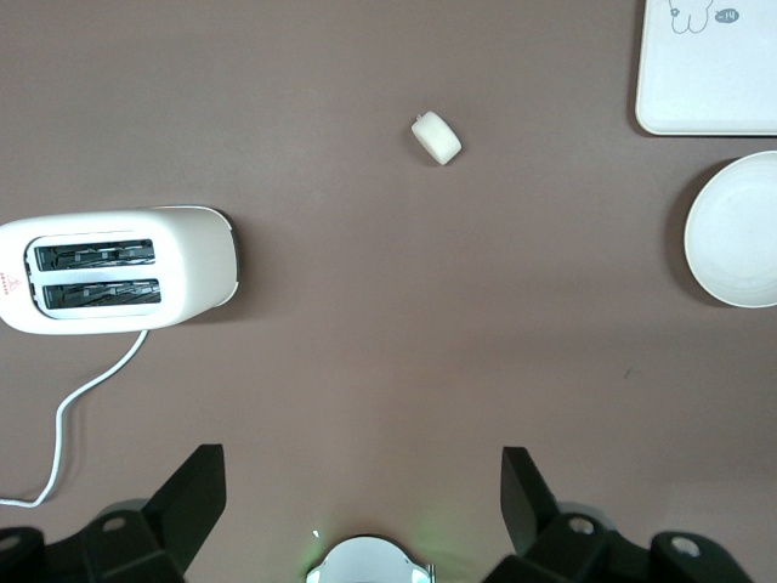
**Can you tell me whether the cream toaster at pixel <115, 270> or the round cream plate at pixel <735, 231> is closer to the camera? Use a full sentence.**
Measured from the camera, the closer of the cream toaster at pixel <115, 270> and the round cream plate at pixel <735, 231> is the cream toaster.

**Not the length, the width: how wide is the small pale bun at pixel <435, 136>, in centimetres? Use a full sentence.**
The real width of the small pale bun at pixel <435, 136> is roughly 4.0 centimeters.

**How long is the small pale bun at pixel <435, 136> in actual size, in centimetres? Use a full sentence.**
The real-world length of the small pale bun at pixel <435, 136> comes to approximately 6.8 centimeters.

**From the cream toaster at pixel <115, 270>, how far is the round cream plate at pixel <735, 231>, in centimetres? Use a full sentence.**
The round cream plate at pixel <735, 231> lies at a distance from the cream toaster at pixel <115, 270> of about 76.1 centimeters.

